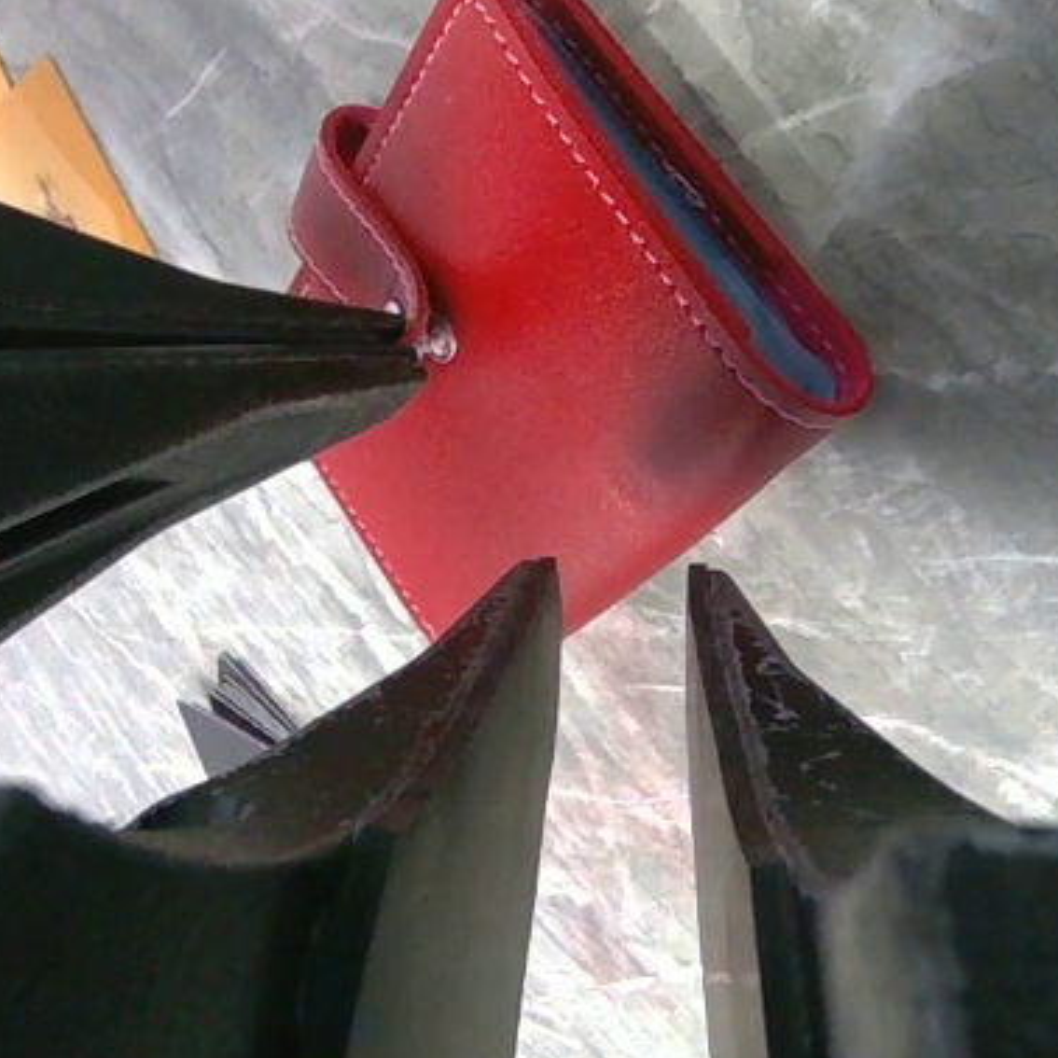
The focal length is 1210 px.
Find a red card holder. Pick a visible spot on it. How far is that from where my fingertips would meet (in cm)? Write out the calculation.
Where the fingertips would meet: pixel (621, 591), depth ≈ 14.9 cm
Red card holder: pixel (605, 328), depth ≈ 15.9 cm
Ahead = object depth − fingertip depth = 15.9 − 14.9 = 1.0 cm
Right of the fingertips ≈ -0.2 cm
Down from the fingertips ≈ -3.3 cm
Straight-line distance = √(ahead² + right² + down²) = √(1.0² + (-0.2)² + (-3.3)²) = 3.5 cm
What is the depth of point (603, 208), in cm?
15.2
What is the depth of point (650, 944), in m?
0.252
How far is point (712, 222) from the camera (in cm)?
15.2
